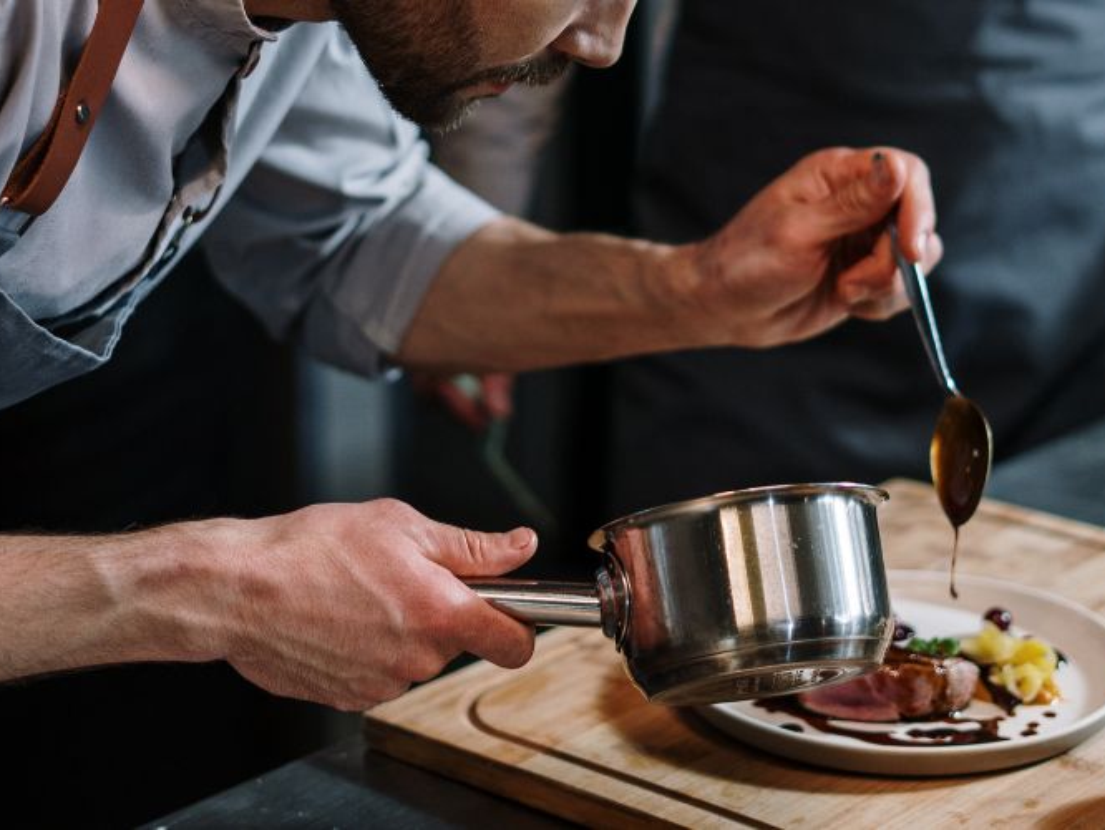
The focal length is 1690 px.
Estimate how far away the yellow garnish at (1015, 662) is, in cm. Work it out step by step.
Opposite edges: (965, 638), (1057, 697)
Real size ≈ 8.7 cm
Apparent size = √((1057 − 965)² + (697 − 638)²) = 109 px
Distance from the camera = focal length × real size / apparent size = 1690 × 8.7 / 109 = 134.9 cm
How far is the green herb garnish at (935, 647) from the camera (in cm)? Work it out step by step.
Opposite edges: (904, 647), (959, 647)
Real size ≈ 4.4 cm
Apparent size = 959 − 904 = 55 px
Distance from the camera = focal length × real size / apparent size = 1690 × 4.4 / 55 = 135.2 cm
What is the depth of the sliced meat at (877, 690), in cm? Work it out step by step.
Opposite edges: (797, 696), (979, 679)
Real size ≈ 14.0 cm
Apparent size = √((979 − 797)² + (696 − 679)²) = 183 px
Distance from the camera = focal length × real size / apparent size = 1690 × 14.0 / 183 = 129.3 cm
